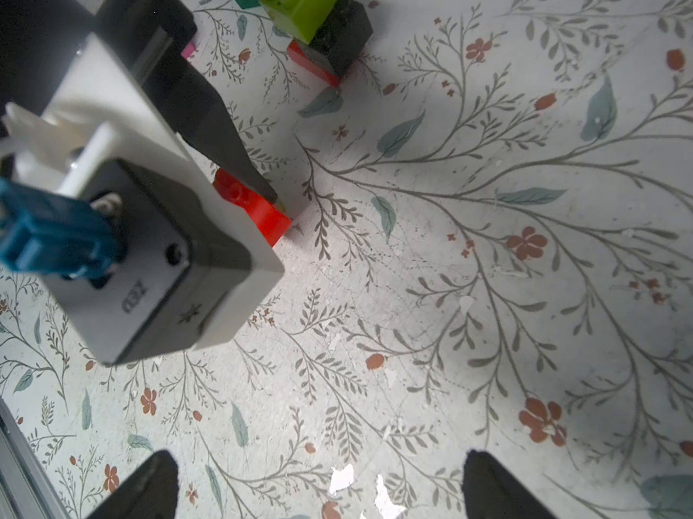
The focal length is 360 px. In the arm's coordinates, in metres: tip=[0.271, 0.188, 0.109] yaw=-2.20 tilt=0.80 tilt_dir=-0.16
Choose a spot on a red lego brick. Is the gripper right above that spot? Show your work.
Red lego brick: at (324, 74)
Going straight down, the gripper lands at: (409, 420)
Offset right in the image ≈ -0.042 m
Offset up in the image ≈ 0.193 m
Image right, in the arm's axes = (cos(yaw), sin(yaw)) = (cos(-2.20), sin(-2.20)) = (-0.589, -0.808)
Image up, in the arm's axes = (-sin(yaw), cos(yaw)) = (0.808, -0.589)
Move = offset right × image right + offset up × image up = -0.042 × (-0.589, -0.808) + 0.193 × (0.808, -0.589) = (0.181, -0.080) m
New position = tip + move = (0.271, 0.188) + (0.181, -0.080) = (0.452, 0.108) m
Length of the move = √(0.181² + (-0.080)²) = 0.198 m
Lined up (within 0.02 m)? 0.198 ≥ 0.02, so no
